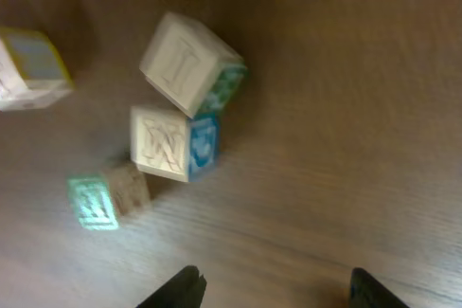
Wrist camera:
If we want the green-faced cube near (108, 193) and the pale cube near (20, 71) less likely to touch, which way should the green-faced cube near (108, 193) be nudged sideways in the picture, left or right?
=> right
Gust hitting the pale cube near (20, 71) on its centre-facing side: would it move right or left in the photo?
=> left
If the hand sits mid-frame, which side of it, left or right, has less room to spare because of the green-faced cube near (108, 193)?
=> left
